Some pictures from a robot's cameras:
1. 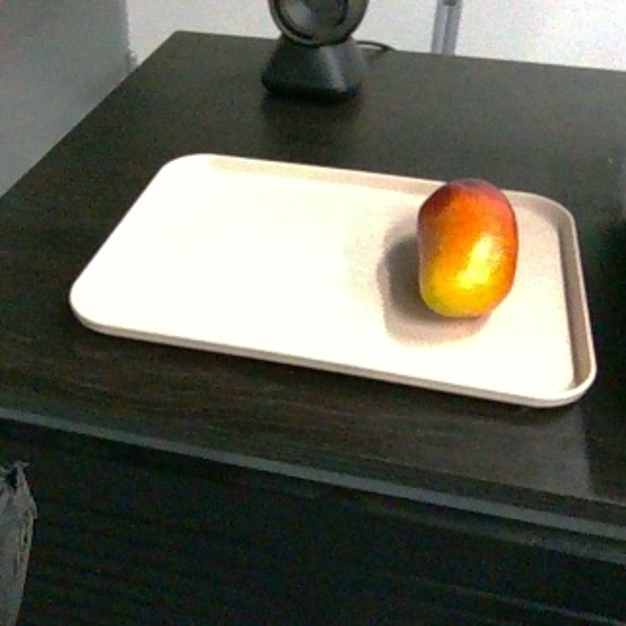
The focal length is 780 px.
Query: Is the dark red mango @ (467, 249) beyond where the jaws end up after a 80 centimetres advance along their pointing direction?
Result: Nope
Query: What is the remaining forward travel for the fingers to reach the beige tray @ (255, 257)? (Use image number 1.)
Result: 39 centimetres
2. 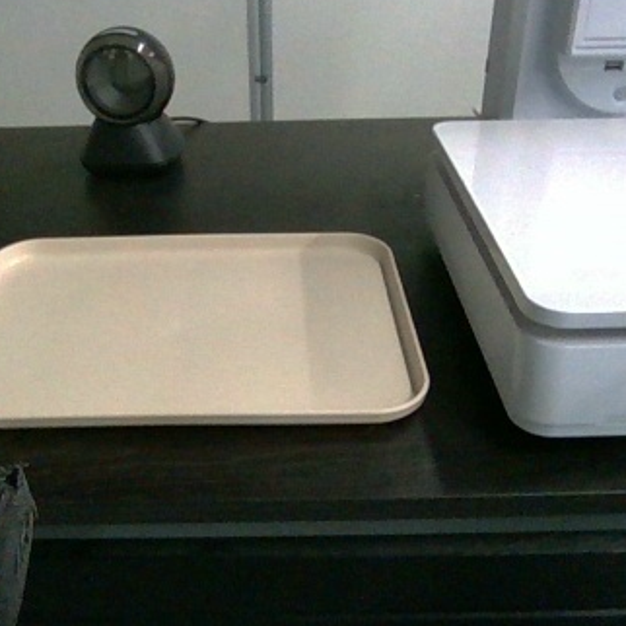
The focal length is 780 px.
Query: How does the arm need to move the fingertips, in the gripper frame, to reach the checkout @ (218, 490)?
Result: Left by 3 centimetres, down by 21 centimetres, forward by 22 centimetres
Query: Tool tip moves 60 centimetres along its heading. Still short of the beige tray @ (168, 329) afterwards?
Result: Nope
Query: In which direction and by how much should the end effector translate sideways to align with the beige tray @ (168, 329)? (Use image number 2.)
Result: Left by 8 centimetres
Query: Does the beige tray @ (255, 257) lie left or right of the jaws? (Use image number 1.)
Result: Left
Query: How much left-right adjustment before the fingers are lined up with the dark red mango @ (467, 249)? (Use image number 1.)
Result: Right by 10 centimetres
